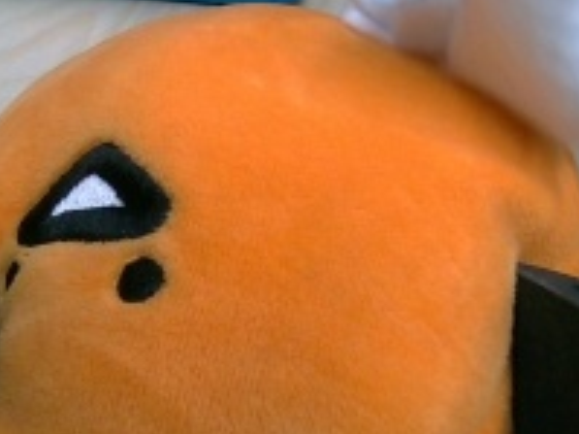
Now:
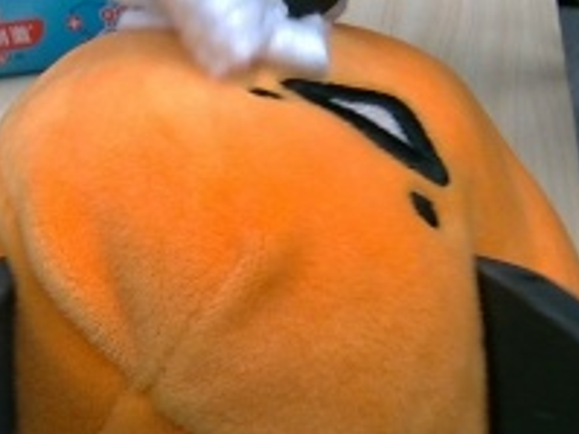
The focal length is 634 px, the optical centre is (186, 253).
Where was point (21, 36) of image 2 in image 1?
out of view
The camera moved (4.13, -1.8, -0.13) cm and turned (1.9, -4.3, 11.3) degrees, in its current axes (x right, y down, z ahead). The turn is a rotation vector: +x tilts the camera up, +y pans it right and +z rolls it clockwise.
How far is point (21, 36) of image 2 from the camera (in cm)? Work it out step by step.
Match in image 1: out of view, so can't triangulate
Depth by eye: about 27.9 cm
